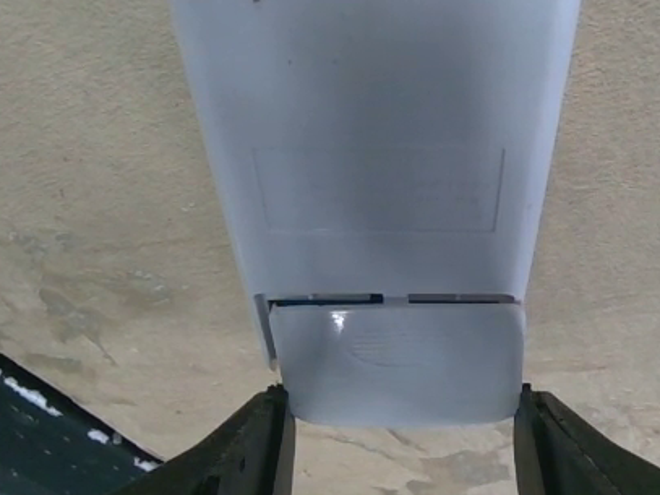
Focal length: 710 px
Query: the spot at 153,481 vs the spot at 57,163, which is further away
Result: spot at 57,163
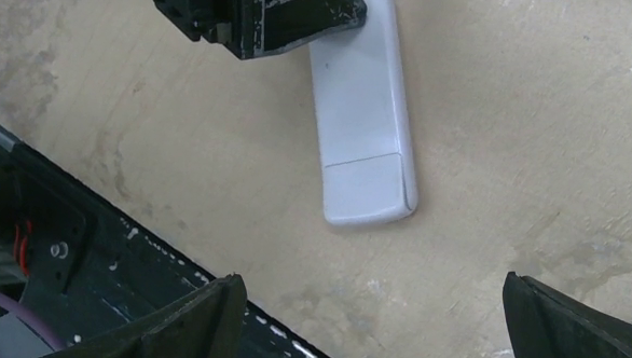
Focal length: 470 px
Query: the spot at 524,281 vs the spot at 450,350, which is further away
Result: spot at 450,350
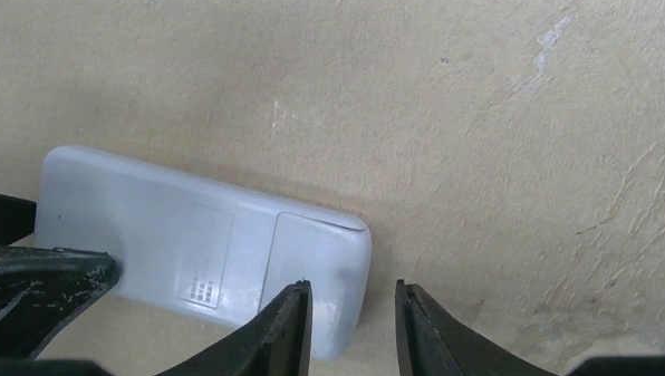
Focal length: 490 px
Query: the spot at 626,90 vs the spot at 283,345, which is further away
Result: spot at 626,90
